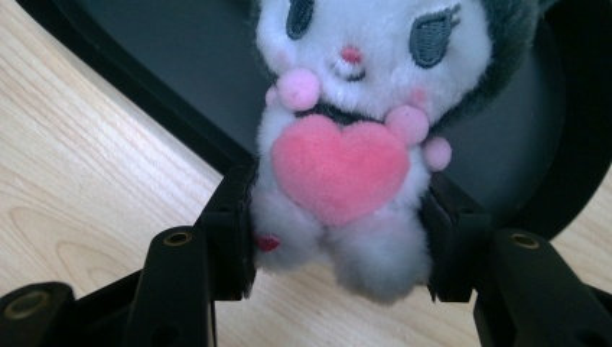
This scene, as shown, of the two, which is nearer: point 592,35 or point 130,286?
point 130,286

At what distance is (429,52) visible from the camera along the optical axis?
2.15 inches

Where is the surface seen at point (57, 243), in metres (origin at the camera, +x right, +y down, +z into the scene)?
(-0.131, 0.037, 0.164)

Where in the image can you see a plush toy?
(347, 145)

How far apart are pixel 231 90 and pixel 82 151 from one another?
8.3 cm

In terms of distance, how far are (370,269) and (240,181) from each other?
0.039m

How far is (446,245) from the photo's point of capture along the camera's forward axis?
0.231ft

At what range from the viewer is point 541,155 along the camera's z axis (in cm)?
15.3

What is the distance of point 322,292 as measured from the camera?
0.163 meters

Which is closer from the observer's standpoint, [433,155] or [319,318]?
[433,155]

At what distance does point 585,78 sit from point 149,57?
0.204 meters

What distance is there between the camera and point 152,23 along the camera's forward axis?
0.154 m

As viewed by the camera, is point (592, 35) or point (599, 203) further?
point (599, 203)

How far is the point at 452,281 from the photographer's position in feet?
0.238

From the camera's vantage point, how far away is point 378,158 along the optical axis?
5.9 cm

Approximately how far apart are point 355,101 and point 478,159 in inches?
4.78

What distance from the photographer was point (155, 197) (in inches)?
6.34

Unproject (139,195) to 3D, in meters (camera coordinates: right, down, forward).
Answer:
(-0.086, 0.012, 0.161)
